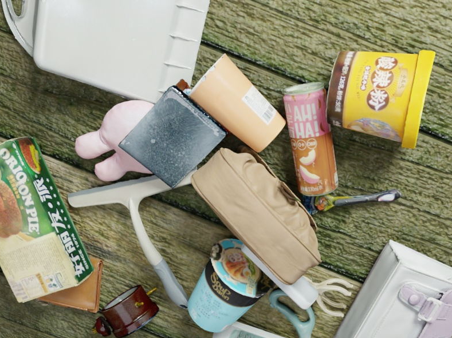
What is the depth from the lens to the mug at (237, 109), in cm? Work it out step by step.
Edge pixels: (205, 72), (273, 140)
True size parallel to the image plane ≈ 12.9 cm
Apparent size = sqrt((273 - 205)^2 + (140 - 72)^2) = 96 px
Focal length ≈ 530 px
Depth = focal length * true size / apparent size = 530 * 12.9 / 96 = 71.2 cm
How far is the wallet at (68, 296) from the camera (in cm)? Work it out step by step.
Edge pixels: (37, 298), (99, 298)
True size parallel to the image plane ≈ 10.6 cm
Apparent size = 99 - 37 = 62 px
Depth = focal length * true size / apparent size = 530 * 10.6 / 62 = 90.6 cm
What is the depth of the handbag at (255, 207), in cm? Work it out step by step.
Edge pixels: (212, 156), (313, 267)
True size parallel to the image plane ≈ 20.6 cm
Apparent size = sqrt((313 - 212)^2 + (267 - 156)^2) = 150 px
Depth = focal length * true size / apparent size = 530 * 20.6 / 150 = 72.8 cm
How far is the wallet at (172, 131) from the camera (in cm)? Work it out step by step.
Edge pixels: (199, 107), (146, 168)
True size parallel to the image plane ≈ 11.0 cm
Apparent size = sqrt((199 - 146)^2 + (168 - 107)^2) = 81 px
Depth = focal length * true size / apparent size = 530 * 11.0 / 81 = 72.0 cm
